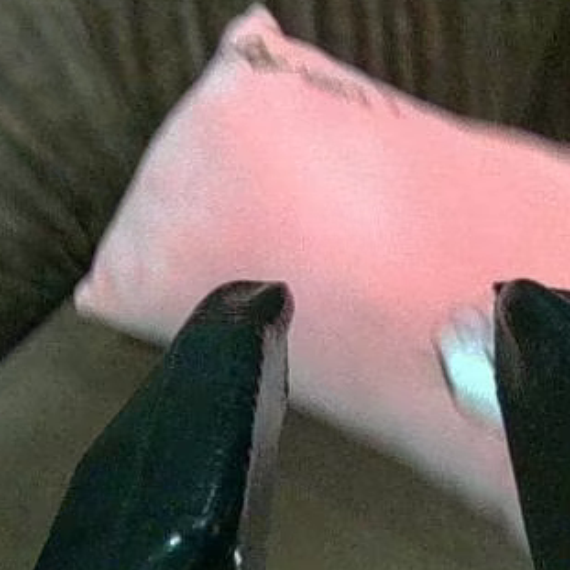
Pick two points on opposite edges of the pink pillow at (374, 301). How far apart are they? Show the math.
True size: about 22.4 cm
Opposite edges: (318, 415), (465, 119)
Size in the image = sqrt((465 - 318)^2 + (415 - 119)^2) = 330 px
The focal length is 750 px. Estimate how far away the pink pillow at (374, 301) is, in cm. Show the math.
Depth = focal length * true size / size in the image = 750 * 22.4 / 330 = 50.9 cm
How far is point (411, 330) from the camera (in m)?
0.46
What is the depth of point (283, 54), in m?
0.56
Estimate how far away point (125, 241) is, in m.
0.56
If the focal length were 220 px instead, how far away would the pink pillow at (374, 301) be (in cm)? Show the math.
Depth = focal length * true size / size in the image = 220 * 22.4 / 330 = 14.9 cm
